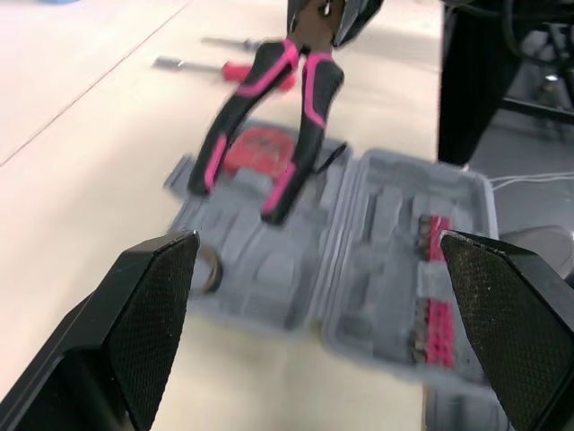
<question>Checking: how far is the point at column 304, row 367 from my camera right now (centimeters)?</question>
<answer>23 cm</answer>
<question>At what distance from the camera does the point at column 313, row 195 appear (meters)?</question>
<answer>0.31 m</answer>
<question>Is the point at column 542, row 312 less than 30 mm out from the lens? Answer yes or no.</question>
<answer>no</answer>
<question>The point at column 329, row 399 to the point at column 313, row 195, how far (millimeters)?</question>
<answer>159 mm</answer>
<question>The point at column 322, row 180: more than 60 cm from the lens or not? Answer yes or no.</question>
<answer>no</answer>
